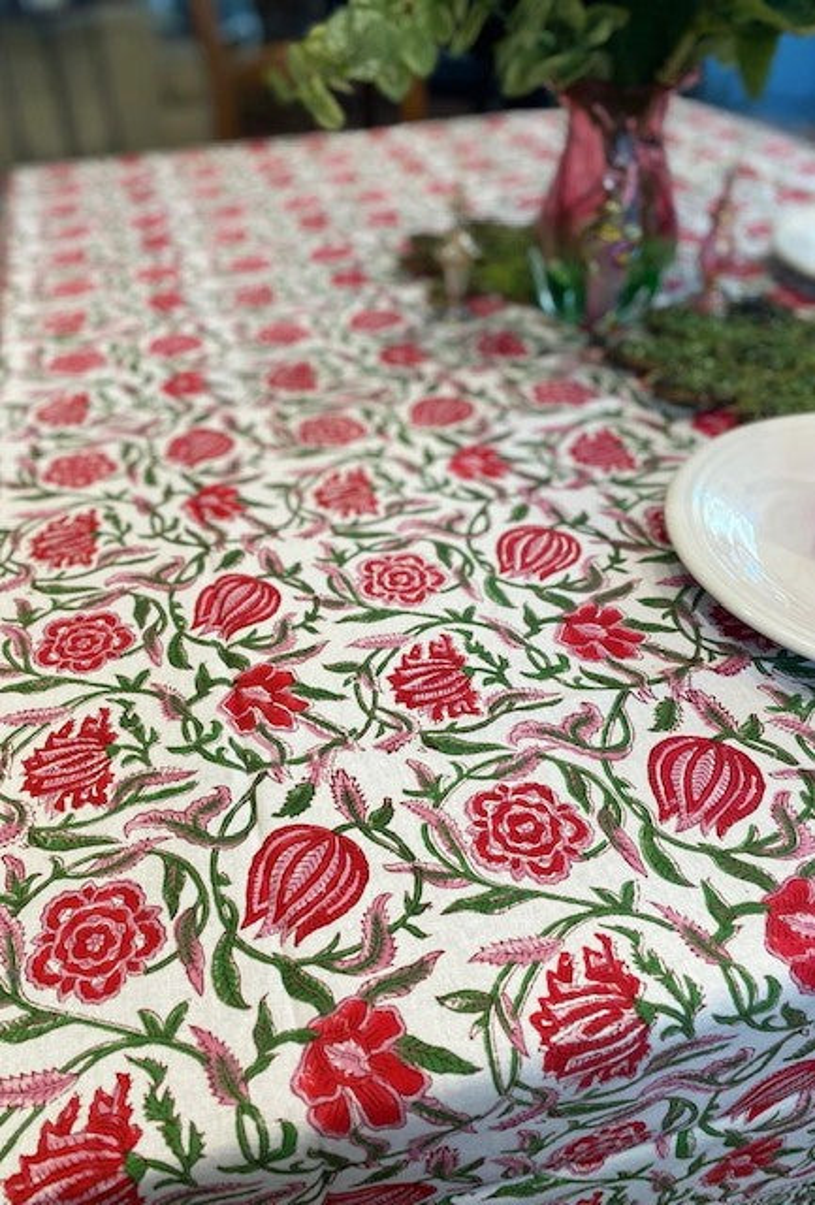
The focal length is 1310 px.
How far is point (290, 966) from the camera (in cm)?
61.9
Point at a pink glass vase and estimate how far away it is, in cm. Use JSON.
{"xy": [607, 206], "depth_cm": 112.7}
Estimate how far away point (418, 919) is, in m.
0.63
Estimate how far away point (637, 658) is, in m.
0.78
